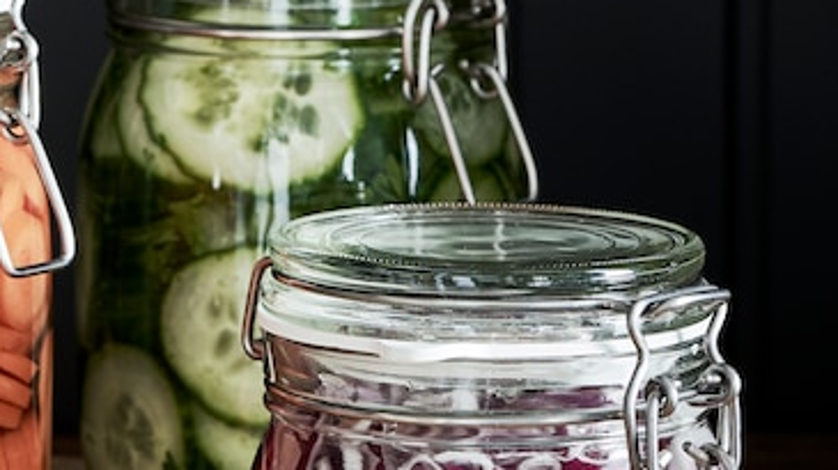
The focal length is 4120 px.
the glass jar lid at pixel (480, 285) depth estimate: 851 mm.
the glass jar lid at pixel (480, 285) real-world length: 98 mm.
